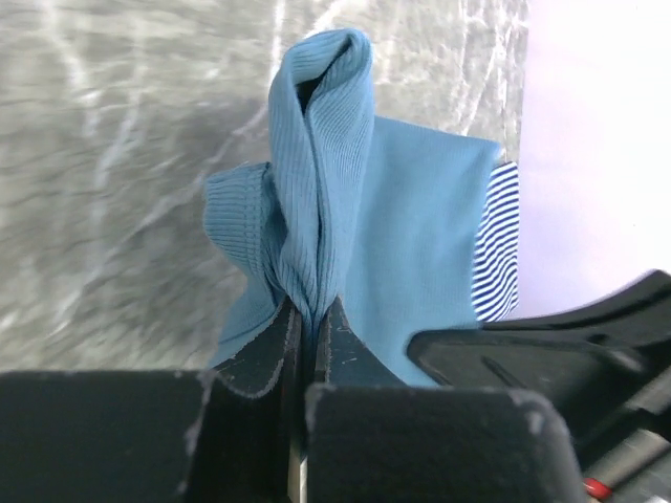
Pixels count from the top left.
1. How much is the distance from the spot at [395, 287] to the spot at [95, 173] in mm? Reply in plain English.
It's about 148 mm.
2. Along the viewing direction, how far away is the spot at [87, 238] in mm? Reply in plain English.
About 190 mm.
3. What's the camera's distance to the spot at [95, 173] in mm? Reply in plain English.
Looks like 187 mm.
4. Which is at less depth: the spot at [337, 118] or the spot at [395, 287]? Reply in plain English.
The spot at [337, 118].
